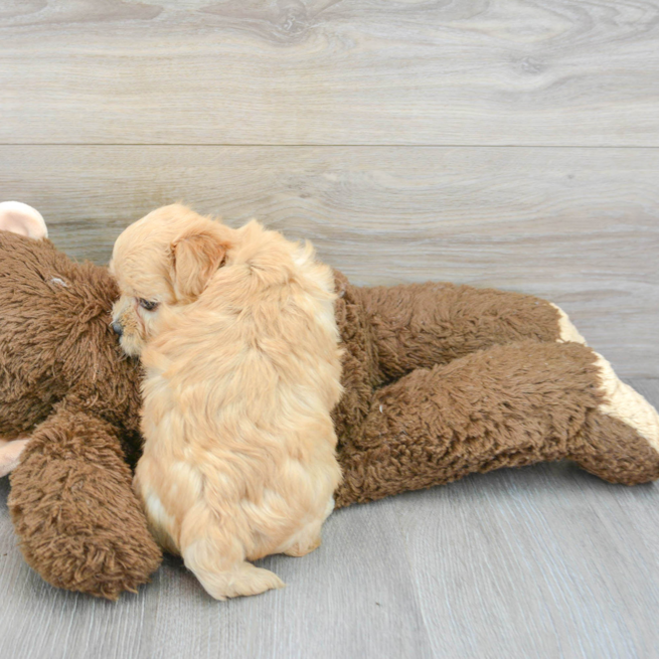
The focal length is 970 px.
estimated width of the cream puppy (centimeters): 11.1
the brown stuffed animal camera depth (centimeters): 60.5
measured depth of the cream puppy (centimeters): 54.3
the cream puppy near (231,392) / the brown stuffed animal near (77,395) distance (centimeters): 11.6
